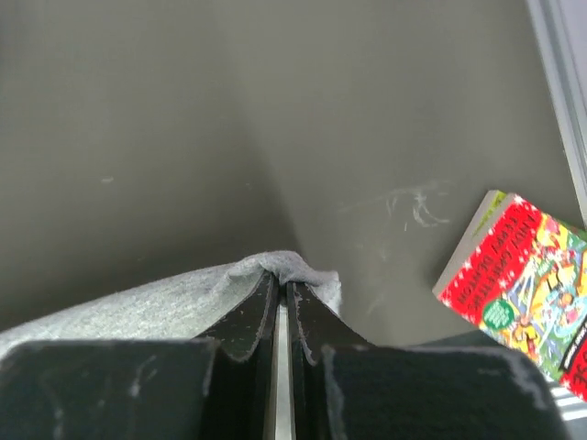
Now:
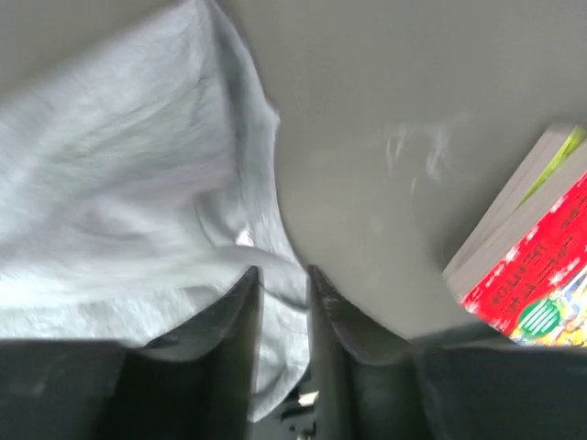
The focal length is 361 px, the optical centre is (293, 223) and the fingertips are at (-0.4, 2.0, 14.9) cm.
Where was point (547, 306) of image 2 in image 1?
[502, 304]
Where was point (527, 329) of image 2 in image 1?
[491, 322]
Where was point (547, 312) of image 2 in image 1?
[503, 309]
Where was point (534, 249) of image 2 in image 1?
[483, 260]
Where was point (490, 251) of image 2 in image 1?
[456, 264]
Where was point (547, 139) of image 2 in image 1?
[489, 195]
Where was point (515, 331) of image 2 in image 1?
[482, 323]
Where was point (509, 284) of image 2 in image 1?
[471, 286]
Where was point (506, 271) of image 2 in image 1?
[467, 276]
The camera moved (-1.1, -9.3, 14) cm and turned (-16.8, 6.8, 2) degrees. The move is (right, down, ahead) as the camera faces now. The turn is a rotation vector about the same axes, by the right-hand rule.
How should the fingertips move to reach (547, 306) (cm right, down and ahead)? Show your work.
Match in image 1: (502, 304)
Lens distortion: small
Without the rotation = (502, 304) rotated by (16.8, -6.8, -2) degrees = (446, 189)
Shift in y = 189 - 306 = -117 px
Pixels from centre = 189 - 223 = -34 px
Depth = (focal length * move down - pixels from centre * move ahead) / shift = (361 * (-9.3) - (-34) * 14) / (-117) = (-3357.3 - (-476)) / (-117) = -2881.3 / (-117) = 24.6 cm
Right of the camera: about 17.6 cm
Down from the camera: about 5.8 cm
From the fingertips = (right, down, depth) - fingertips = (17.6, 5.8, 24.6) - (-0.4, 2.0, 14.9) = (18.0, 3.8, 9.7) cm
Between the fingers? no
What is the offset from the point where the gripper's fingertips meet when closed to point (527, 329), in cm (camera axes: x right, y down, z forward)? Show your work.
Match in image 1: (491, 322)
Lens distortion: small
Without the rotation = (491, 322) rotated by (16.8, -6.8, -2) degrees = (434, 206)
Shift in y = 206 - 329 = -123 px
Pixels from centre = 206 - 223 = -17 px
Depth = (focal length * move down - pixels from centre * move ahead) / shift = (361 * (-9.3) - (-17) * 14) / (-123) = (-3357.3 - (-238)) / (-123) = -3119.3 / (-123) = 25.4 cm
Right of the camera: about 16.8 cm
Down from the camera: about 7.6 cm
From the fingertips = (right, down, depth) - fingertips = (16.8, 7.6, 25.4) - (-0.4, 2.0, 14.9) = (17.2, 5.6, 10.5) cm
Between the fingers? no
